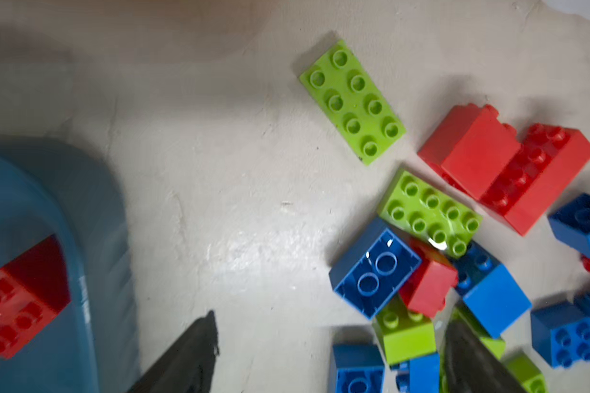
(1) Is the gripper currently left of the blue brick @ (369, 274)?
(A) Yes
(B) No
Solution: (A)
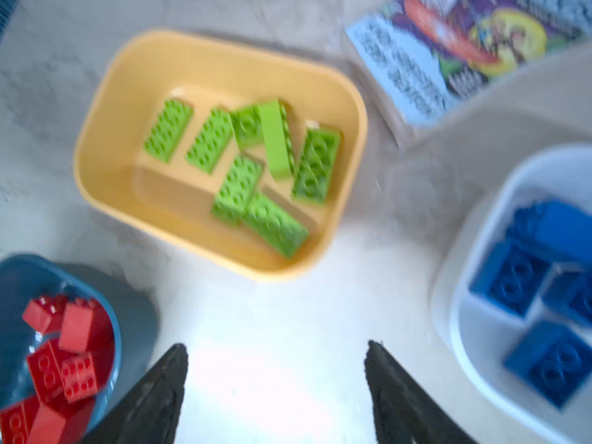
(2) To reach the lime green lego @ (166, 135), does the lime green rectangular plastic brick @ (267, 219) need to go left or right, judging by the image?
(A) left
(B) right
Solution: (A)
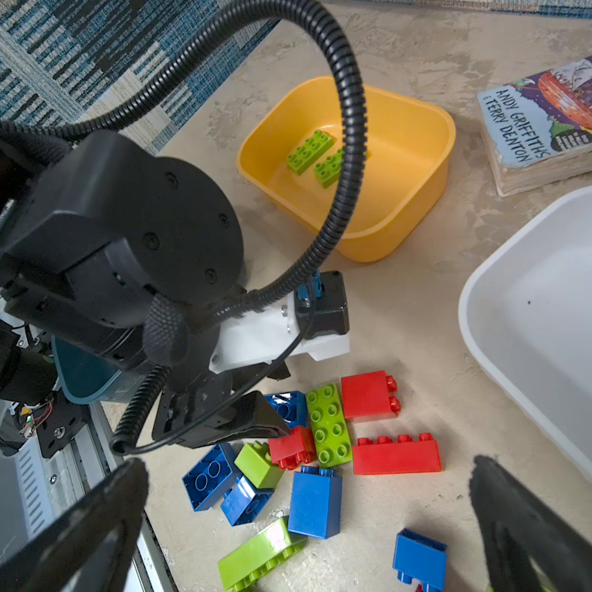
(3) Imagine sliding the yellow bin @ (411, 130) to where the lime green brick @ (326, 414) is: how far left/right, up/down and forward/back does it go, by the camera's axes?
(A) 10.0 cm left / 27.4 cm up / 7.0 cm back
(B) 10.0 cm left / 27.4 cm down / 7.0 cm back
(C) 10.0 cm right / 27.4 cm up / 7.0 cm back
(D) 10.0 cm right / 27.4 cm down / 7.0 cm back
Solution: (B)
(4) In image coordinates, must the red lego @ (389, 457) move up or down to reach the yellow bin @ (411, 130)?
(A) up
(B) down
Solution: (A)
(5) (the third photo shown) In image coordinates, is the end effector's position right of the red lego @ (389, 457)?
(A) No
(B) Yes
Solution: (A)
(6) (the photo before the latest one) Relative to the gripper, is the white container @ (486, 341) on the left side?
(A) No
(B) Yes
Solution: (A)
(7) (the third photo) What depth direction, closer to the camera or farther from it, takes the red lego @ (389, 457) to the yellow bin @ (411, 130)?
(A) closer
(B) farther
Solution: (B)
